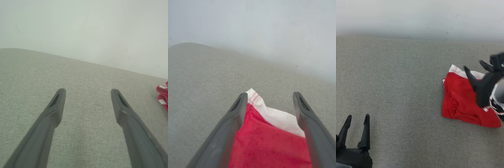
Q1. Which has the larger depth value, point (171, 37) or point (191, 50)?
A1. point (171, 37)

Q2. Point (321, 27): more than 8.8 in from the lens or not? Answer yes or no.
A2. yes

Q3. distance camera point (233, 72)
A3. 14.2 in

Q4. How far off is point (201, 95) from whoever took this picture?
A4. 12.0 in

